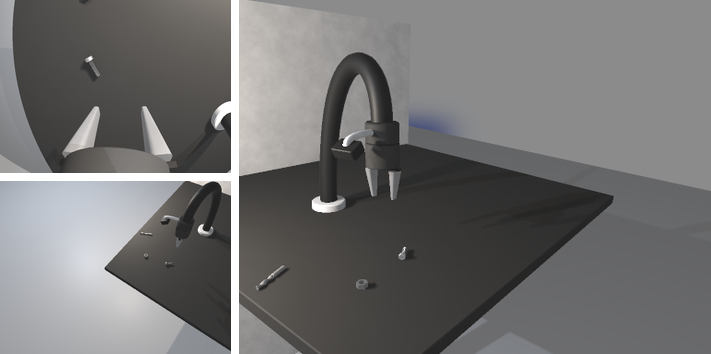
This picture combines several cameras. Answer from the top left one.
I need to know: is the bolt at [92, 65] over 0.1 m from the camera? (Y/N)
Y.
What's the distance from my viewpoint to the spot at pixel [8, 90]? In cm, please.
145.3 cm.
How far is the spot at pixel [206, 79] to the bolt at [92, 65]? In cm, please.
23.8 cm.
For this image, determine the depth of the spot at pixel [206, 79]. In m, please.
0.230 m.
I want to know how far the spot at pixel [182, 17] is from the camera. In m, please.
0.186 m.
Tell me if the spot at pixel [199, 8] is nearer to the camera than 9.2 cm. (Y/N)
N.
